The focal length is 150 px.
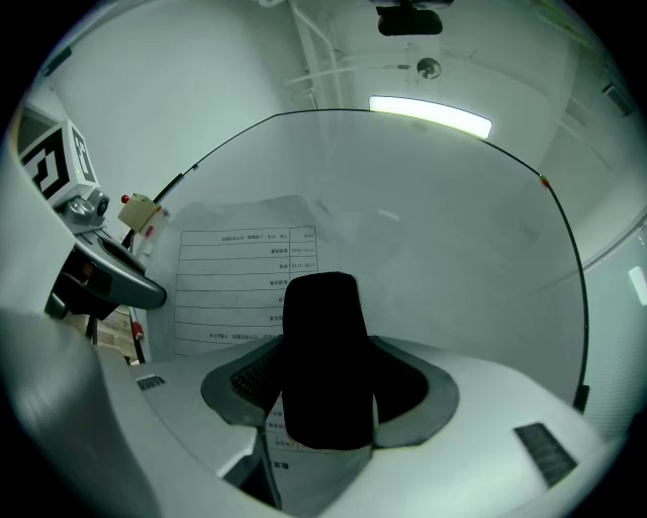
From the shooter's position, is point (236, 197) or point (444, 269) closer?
point (444, 269)

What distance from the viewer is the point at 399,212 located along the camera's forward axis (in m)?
0.163

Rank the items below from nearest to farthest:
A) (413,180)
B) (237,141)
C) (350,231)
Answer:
(350,231), (413,180), (237,141)

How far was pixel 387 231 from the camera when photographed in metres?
0.153

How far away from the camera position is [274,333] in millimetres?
118

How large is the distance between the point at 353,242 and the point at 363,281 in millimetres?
43

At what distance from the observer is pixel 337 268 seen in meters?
0.139

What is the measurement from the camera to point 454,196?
166mm

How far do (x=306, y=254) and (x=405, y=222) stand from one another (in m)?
0.114

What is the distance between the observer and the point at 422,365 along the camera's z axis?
0.170 feet

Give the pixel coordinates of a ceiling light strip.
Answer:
[430,113]

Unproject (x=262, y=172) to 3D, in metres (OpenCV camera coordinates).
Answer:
(-0.127, -0.177, 0.275)

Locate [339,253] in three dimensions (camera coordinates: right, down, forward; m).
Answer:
(0.014, -0.006, 0.148)

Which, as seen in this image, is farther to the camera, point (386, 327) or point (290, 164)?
point (290, 164)

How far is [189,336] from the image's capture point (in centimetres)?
11.8

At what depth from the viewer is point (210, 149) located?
538mm

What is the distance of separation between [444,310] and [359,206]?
0.460 ft
